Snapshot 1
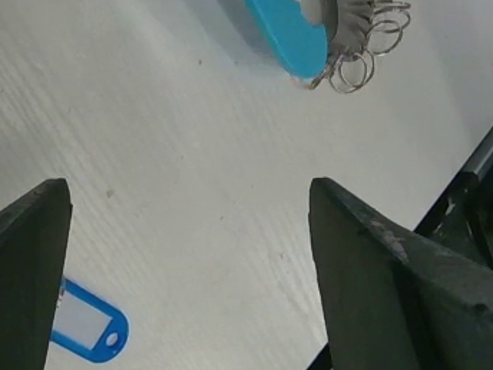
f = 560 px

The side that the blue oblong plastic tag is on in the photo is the left.
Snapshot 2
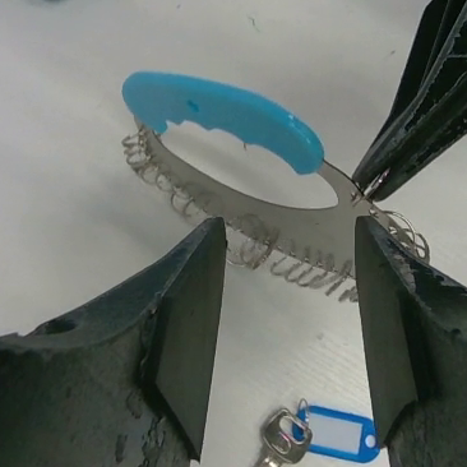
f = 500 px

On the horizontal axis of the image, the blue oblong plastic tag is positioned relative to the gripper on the right.
